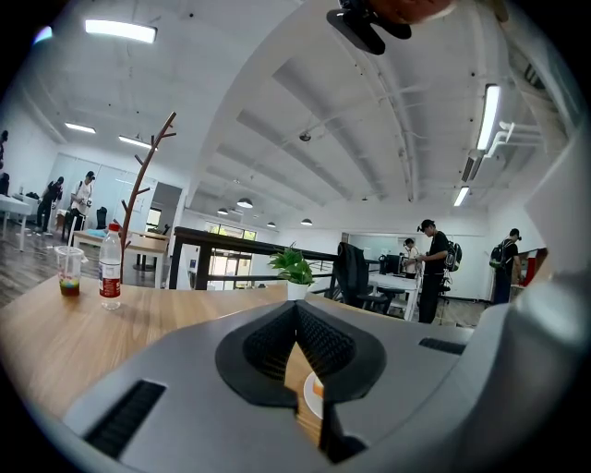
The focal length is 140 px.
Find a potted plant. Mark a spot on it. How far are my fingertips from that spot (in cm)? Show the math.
Where the fingertips would meet: pixel (303, 299), depth ≈ 11.0 cm
Potted plant: pixel (296, 272), depth ≈ 63.0 cm
Forward = object depth − fingertip depth = 63.0 − 11.0 = 52.0 cm
Right of the fingertips ≈ 0.4 cm
Down from the fingertips ≈ 11.7 cm
Distance = √(forward² + right² + down²) = √(52.0² + 0.4² + 11.7²) = 53.3 cm
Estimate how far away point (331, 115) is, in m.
2.21
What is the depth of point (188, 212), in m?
5.53
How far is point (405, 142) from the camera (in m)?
2.06
